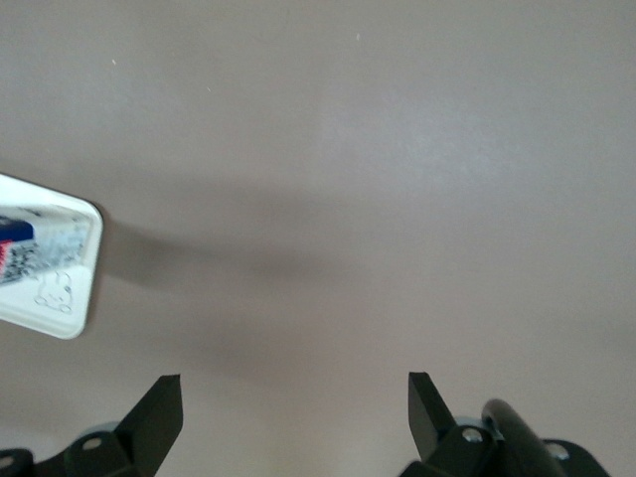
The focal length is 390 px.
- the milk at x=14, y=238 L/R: left
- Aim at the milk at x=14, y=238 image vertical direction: up
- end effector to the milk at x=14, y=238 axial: 10.5 in
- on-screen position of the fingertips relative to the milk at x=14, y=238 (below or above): below
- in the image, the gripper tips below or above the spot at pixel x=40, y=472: above
